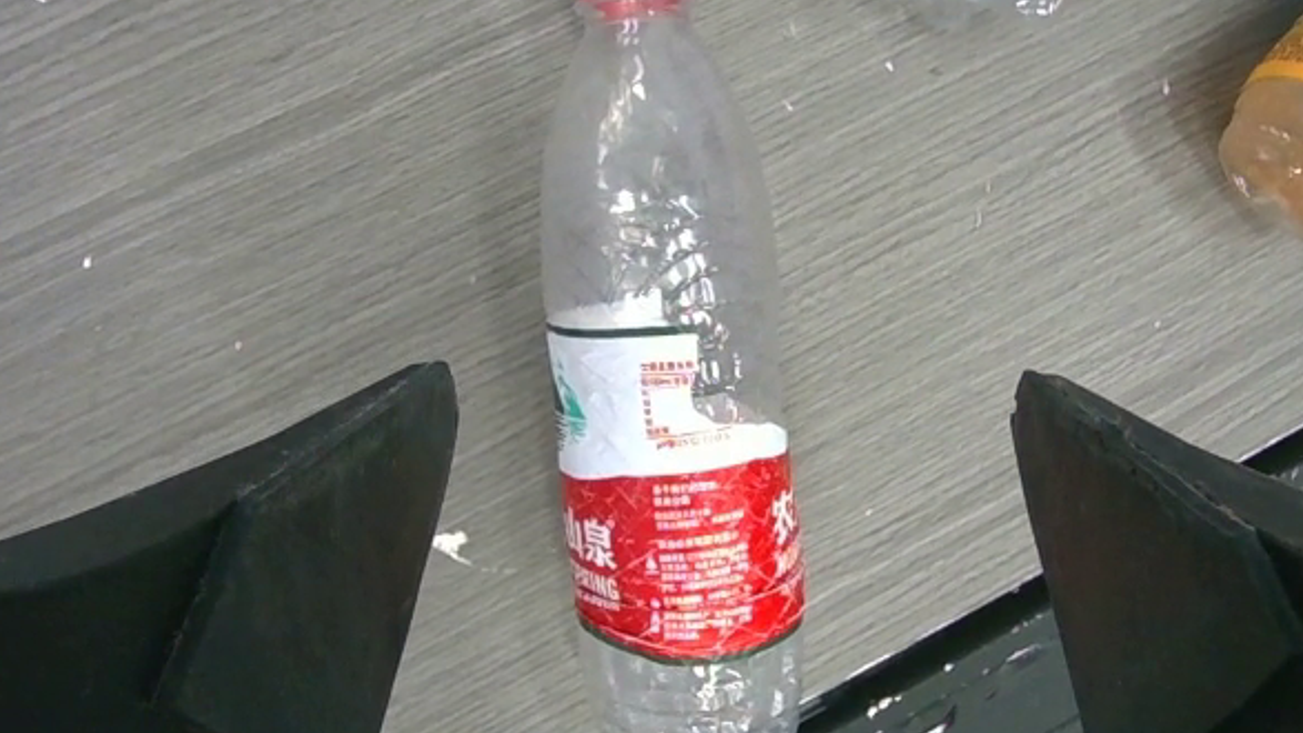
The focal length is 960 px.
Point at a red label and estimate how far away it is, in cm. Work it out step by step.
Location: (680, 540)
Edges: (574, 573), (797, 552)
Apparent size = √((797 - 574)² + (573 - 552)²) = 224 px
Actual size ≈ 5.8 cm
Depth = focal length × actual size / apparent size = 960 × 5.8 / 224 = 24.9 cm
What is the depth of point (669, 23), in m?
0.245
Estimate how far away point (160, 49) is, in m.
0.265
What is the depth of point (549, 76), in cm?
28.3
